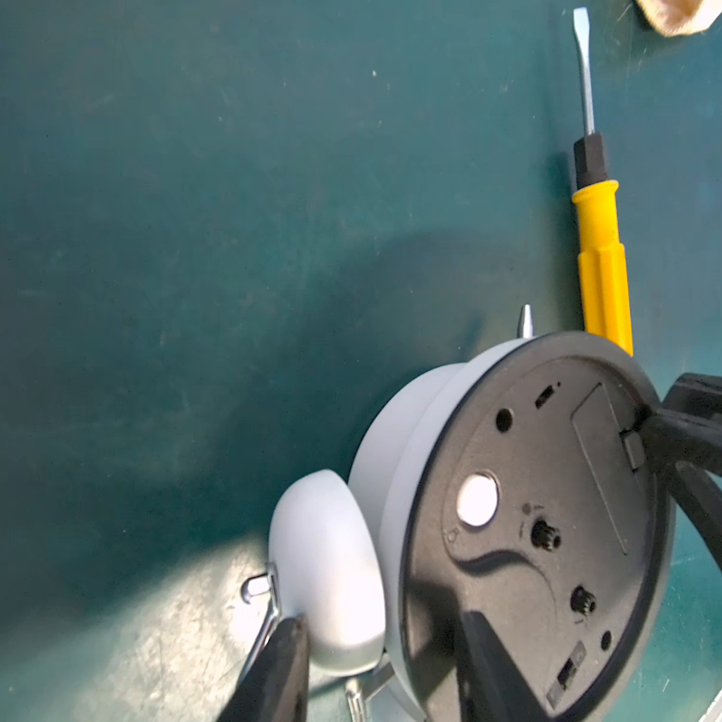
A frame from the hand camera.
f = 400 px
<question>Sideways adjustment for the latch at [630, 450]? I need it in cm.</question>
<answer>right by 8.1 cm</answer>
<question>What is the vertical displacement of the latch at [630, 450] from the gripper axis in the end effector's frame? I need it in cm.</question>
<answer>up by 1.0 cm</answer>
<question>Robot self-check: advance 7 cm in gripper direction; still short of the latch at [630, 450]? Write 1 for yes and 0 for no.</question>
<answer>0</answer>
